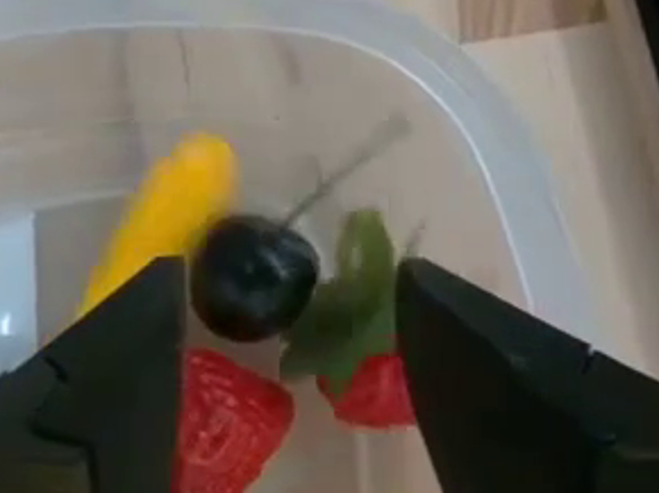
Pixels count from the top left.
Question: What's the minimum gripper opening that fits around the dark cherry? Tell me briefly.
Answer: Probably around 2.3 cm.

Question: how far between the dark cherry at x=255, y=264 and the red berry at x=371, y=403
Tell me briefly.
Answer: Just about 3.4 cm.

